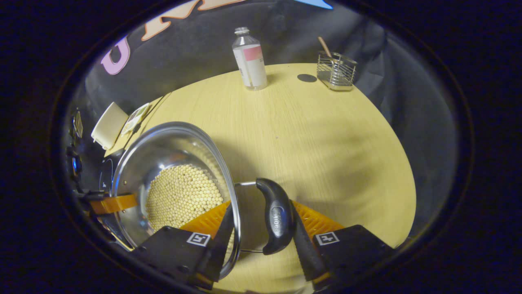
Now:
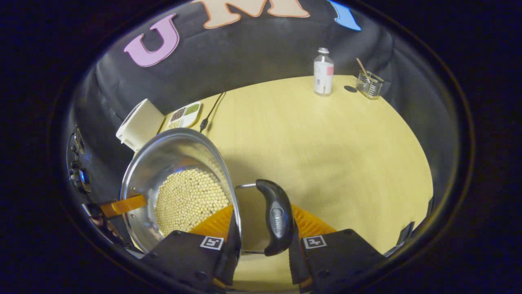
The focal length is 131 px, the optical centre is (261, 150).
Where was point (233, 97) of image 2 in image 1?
[174, 98]
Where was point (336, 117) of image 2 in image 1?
[247, 119]
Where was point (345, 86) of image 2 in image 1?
[299, 75]
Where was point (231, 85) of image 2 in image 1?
[174, 85]
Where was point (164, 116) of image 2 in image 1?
[128, 116]
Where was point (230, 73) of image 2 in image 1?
[171, 74]
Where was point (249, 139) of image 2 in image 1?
hidden
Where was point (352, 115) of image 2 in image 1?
[279, 115]
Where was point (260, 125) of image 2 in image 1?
hidden
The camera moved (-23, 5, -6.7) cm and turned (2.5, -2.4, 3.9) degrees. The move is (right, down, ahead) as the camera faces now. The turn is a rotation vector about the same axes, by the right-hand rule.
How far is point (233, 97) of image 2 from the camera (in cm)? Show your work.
In image 1: (174, 98)
Lens distortion: too large to triangulate
Depth by eye ≈ 46.4 cm
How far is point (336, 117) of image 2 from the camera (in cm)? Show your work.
In image 1: (247, 119)
Lens distortion: too large to triangulate
Depth by eye ≈ 31.4 cm
